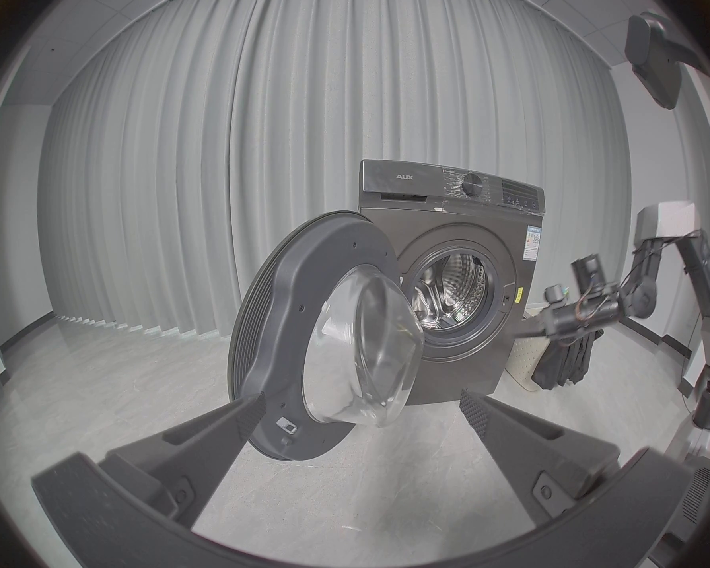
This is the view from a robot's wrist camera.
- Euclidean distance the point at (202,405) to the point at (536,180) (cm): 217
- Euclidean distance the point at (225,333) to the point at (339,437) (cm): 113
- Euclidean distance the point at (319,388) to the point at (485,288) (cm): 63
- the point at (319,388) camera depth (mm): 255
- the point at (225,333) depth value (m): 1.17
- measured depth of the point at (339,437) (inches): 14
